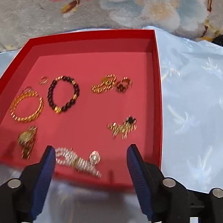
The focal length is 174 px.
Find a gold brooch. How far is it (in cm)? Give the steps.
Position in the image: (122, 128)
Edges: (112, 133), (136, 124)
Span in the image = sqrt((136 - 112)^2 + (133 - 124)^2) = 26 px
Real span ≈ 3.3 cm
Depth = focal length * real span / span in the image = 174 * 3.3 / 26 = 22.1 cm
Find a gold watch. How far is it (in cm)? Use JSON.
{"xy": [27, 140], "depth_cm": 21.1}
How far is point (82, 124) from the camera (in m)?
0.232
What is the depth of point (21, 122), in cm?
25.3
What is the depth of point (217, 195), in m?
0.060
